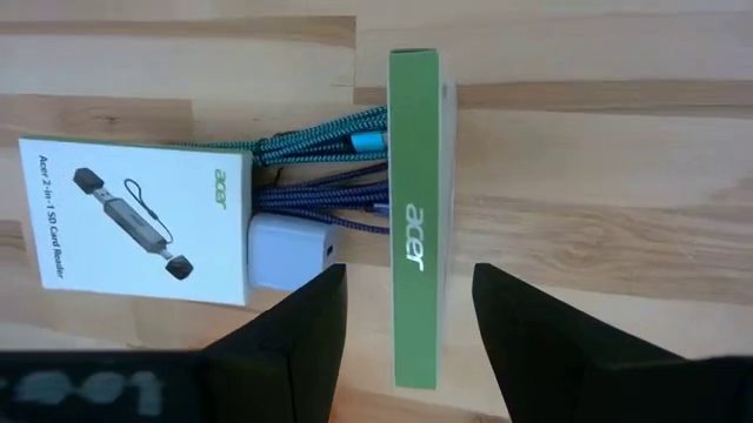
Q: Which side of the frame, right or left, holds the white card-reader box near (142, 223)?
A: left
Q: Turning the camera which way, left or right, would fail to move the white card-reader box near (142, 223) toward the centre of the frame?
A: right
